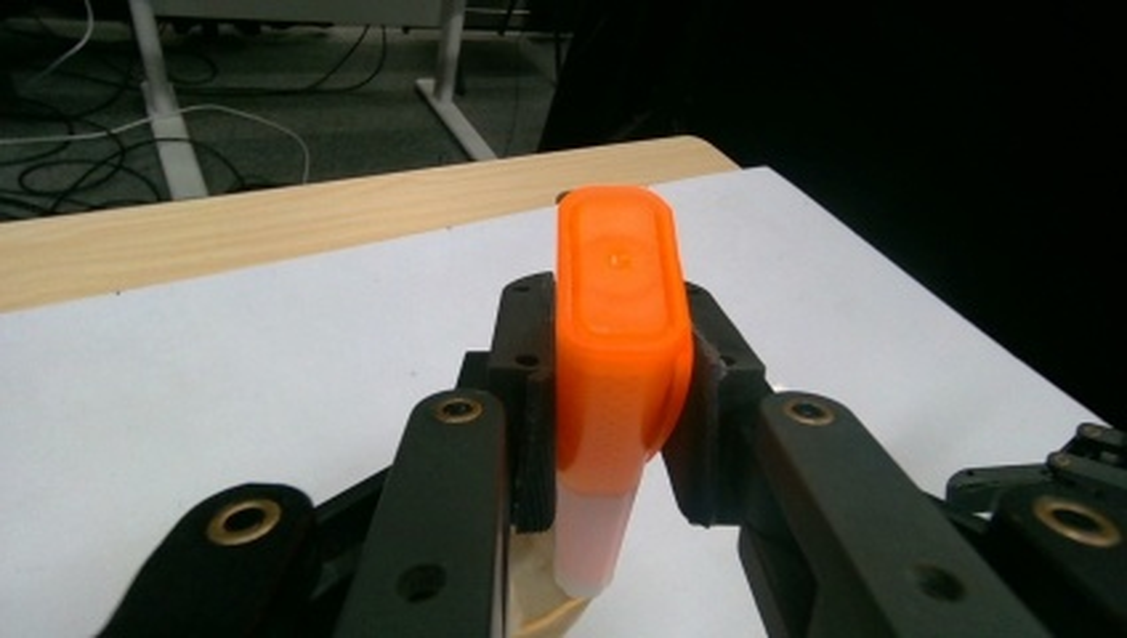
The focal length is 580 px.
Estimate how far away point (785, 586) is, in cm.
7.0
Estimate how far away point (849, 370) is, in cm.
42.5
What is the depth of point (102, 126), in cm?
133.0
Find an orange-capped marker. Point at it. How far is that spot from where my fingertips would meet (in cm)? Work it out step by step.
Where the fingertips would meet: at (614, 329), depth ~ 11.2 cm
Orange-capped marker: at (623, 325), depth ~ 8.0 cm
Forward = object depth - fingertip depth = 8.0 - 11.2 = -3.2 cm
Right of the fingertips ~ -0.2 cm
Down from the fingertips ~ -0.1 cm
Straight-line distance = sqrt(forward**2 + right**2 + down**2) = sqrt((-3.2)**2 + (-0.2)**2 + (-0.1)**2) = 3.2 cm
